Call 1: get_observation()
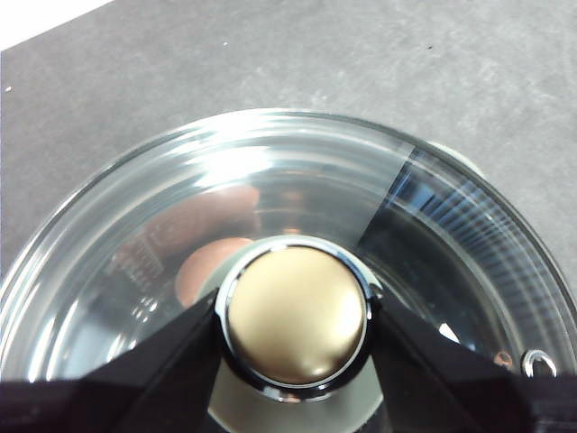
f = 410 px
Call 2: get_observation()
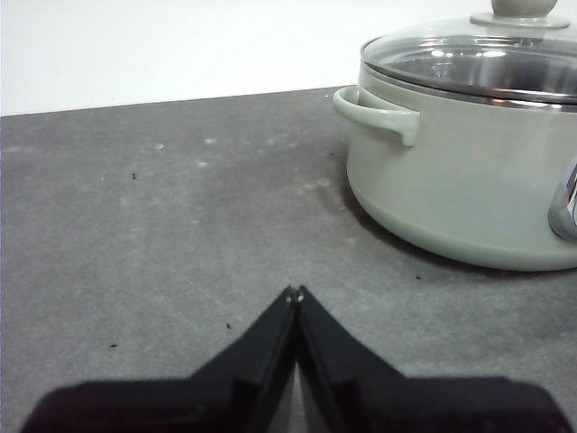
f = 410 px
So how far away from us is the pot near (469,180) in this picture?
27.1 centimetres
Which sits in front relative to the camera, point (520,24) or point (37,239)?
Point (520,24)
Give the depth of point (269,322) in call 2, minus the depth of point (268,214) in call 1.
-13.0 centimetres
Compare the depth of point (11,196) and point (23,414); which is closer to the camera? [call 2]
Point (23,414)
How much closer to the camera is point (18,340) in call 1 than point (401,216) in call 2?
14.8 centimetres
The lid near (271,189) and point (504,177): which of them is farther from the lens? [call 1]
Point (504,177)
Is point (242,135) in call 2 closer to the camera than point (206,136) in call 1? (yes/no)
No
